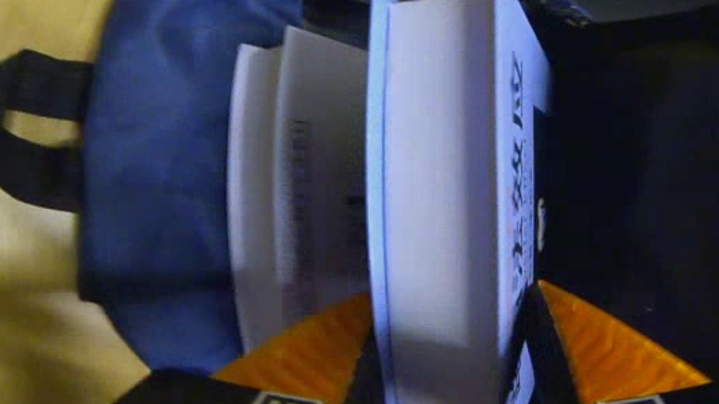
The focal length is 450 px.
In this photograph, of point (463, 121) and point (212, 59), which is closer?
point (463, 121)

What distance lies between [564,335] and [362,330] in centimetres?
5.5

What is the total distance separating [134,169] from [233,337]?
9.1cm

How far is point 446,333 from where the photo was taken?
4.25 inches

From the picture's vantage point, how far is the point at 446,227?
4.03 inches

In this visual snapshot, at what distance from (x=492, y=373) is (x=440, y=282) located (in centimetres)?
3.2

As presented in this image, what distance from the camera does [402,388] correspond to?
11.8cm

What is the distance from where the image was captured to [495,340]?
10.2 centimetres

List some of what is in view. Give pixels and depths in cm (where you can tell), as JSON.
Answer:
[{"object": "blue schoolbag", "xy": [164, 147], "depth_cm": 16.3}, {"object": "white book", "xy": [294, 187]}, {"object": "thick book", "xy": [443, 216], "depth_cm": 10.2}]

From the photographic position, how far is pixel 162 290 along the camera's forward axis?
169 mm

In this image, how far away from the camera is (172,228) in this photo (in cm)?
17.1

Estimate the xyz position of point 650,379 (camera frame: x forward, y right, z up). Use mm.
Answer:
(78, 61, -51)

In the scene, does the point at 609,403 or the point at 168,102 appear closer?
the point at 609,403

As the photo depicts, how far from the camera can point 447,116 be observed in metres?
0.10

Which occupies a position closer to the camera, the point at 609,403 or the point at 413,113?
the point at 609,403

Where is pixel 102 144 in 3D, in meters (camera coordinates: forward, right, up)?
(0.145, -0.099, 0.017)

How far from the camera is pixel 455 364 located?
10.8 centimetres

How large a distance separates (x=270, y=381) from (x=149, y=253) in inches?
3.83
